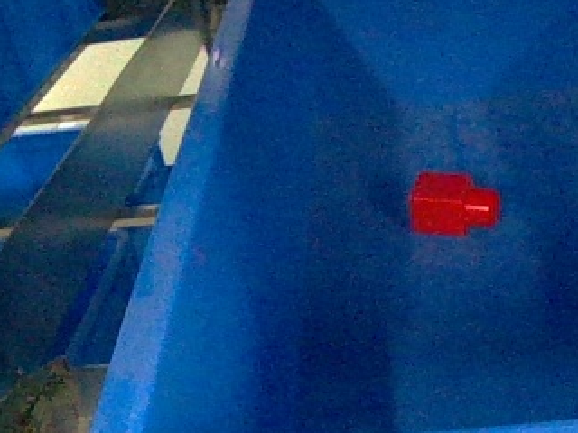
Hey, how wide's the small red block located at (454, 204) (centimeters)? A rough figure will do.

6cm

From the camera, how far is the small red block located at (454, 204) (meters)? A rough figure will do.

0.49m

